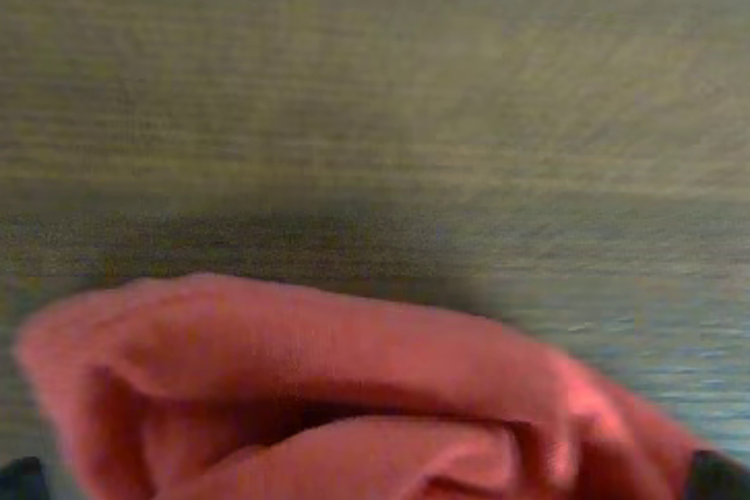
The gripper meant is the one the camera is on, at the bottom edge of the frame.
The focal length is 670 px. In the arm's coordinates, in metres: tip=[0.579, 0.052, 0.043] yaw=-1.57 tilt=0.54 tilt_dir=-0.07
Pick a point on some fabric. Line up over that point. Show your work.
Fabric: pixel (358, 459)
Where the gripper would land: (361, 460)
Offset right in the image ≈ 0.000 m
Offset up in the image ≈ -0.001 m
Image right, in the arm's axes = (cos(yaw), sin(yaw)) = (cos(-1.57), sin(-1.57)) = (0.001, -1.000)
Image up, in the arm's axes = (-sin(yaw), cos(yaw)) = (1.000, 0.001)
Move = offset right × image right + offset up × image up = 0.000 × (0.001, -1.000) + (-0.001) × (1.000, 0.001) = (-0.001, 0.000) m
Target = tip + move = (0.579, 0.052) + (-0.001, 0.000) = (0.578, 0.052) m
Distance to move = √((-0.001)² + 0.000²) = 0.001 m
Lined up before the move (within 0.02 m)? 0.001 < 0.02, so yes
